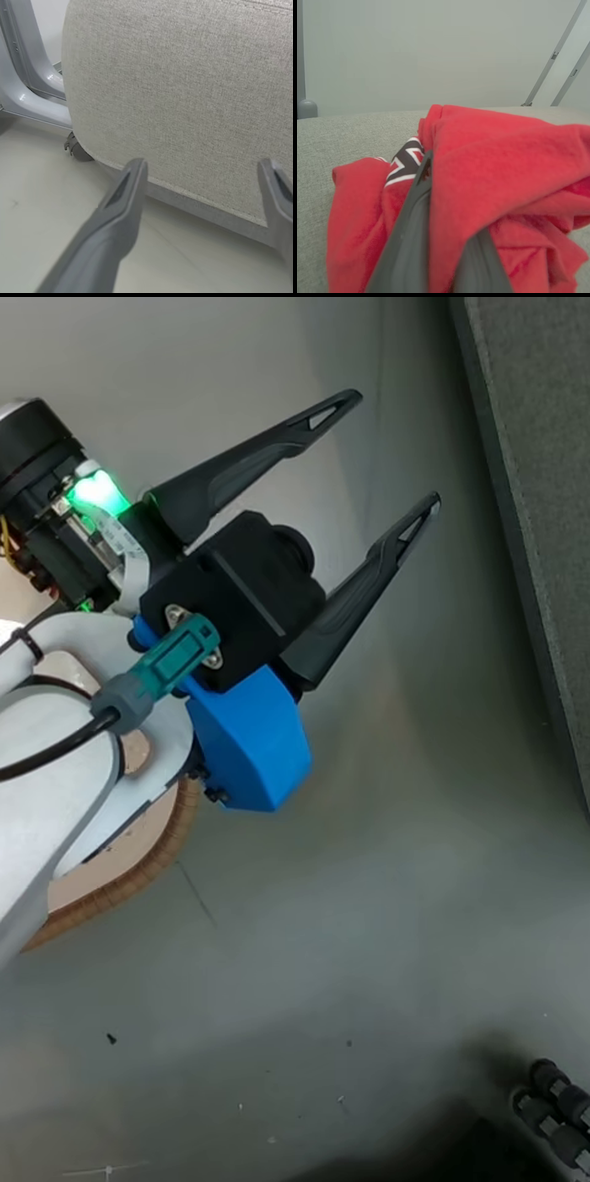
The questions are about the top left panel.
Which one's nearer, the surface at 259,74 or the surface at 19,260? the surface at 259,74
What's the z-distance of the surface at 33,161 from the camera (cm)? about 56.5 centimetres
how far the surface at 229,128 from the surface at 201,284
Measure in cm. about 23.8 centimetres
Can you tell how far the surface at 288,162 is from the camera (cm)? about 23.8 centimetres
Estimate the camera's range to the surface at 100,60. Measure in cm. about 29.8 centimetres
